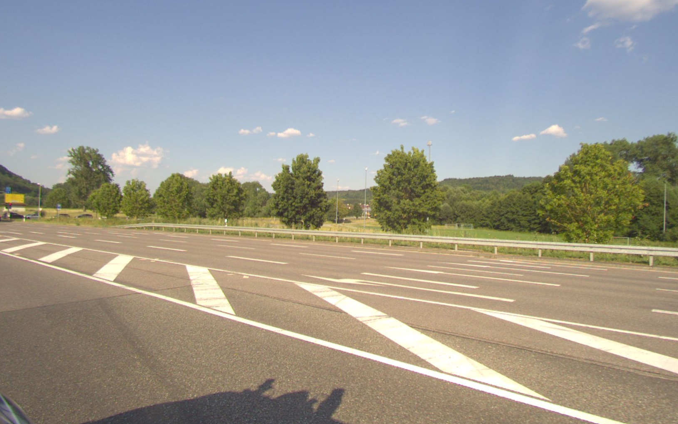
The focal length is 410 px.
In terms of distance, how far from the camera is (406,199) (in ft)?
122

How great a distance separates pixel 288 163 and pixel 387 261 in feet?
117

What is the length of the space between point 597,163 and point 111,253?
28.4m

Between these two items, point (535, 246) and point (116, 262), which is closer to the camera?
point (116, 262)

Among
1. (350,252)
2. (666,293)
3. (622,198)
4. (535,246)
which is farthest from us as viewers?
(622,198)

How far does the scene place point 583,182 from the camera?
2838 cm

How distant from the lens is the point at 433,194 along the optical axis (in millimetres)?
37402

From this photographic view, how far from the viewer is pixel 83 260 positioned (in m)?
10.1

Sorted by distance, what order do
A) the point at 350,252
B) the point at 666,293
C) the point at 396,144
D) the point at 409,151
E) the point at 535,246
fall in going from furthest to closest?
the point at 396,144
the point at 409,151
the point at 535,246
the point at 350,252
the point at 666,293

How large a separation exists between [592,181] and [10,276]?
109 ft

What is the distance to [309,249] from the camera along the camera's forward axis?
1639 centimetres

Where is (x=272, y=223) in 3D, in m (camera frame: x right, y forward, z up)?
(-4.79, 29.99, -0.81)

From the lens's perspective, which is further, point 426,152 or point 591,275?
point 426,152

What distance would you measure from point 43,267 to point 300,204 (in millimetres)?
38916

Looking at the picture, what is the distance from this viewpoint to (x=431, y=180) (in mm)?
37929

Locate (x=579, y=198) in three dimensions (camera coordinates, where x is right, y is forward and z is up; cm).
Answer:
(1840, 3160, 97)

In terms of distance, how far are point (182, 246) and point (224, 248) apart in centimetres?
154

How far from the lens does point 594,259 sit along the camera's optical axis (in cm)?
1634

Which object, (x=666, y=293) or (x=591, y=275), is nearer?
(x=666, y=293)

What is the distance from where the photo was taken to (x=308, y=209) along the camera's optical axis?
4754cm

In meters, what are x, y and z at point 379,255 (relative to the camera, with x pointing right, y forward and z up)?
(1.44, 14.77, -1.49)

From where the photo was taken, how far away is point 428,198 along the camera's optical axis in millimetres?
37339

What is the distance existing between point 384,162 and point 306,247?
23.1 m
